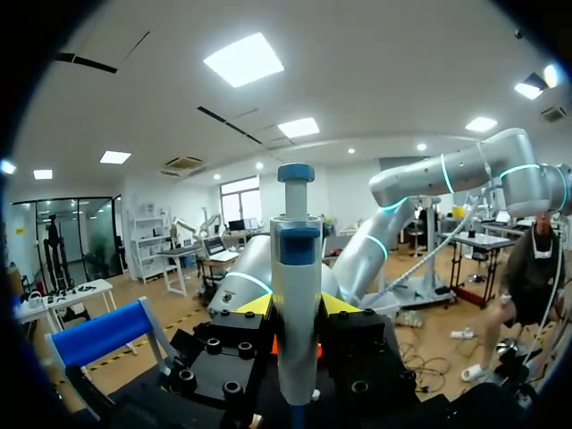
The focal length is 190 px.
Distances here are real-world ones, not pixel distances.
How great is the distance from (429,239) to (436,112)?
7.177 ft

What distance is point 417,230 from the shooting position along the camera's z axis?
3516 millimetres

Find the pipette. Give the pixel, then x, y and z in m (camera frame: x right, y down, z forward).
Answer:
(297, 259), at (0.001, 0.018, 0.096)

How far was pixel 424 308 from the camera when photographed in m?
1.625

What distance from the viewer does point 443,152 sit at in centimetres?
395.4

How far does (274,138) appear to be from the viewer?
333.3cm

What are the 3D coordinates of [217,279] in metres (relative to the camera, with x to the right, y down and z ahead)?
(-1.166, 0.833, 2.593)

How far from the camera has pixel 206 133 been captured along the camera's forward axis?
2572 millimetres

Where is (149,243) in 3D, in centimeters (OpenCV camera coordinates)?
(-357.5, 48.6, 363.3)

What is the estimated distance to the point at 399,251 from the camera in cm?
403.5

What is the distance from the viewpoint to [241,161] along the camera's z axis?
4.086m

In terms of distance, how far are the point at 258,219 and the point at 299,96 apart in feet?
14.006

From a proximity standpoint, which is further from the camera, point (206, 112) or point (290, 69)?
point (206, 112)

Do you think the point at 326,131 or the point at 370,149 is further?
the point at 370,149

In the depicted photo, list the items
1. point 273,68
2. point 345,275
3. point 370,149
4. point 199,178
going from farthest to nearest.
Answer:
point 199,178
point 370,149
point 273,68
point 345,275

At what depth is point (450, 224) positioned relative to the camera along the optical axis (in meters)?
4.033

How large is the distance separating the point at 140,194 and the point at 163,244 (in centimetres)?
141.3

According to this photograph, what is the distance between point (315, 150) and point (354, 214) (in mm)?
2052
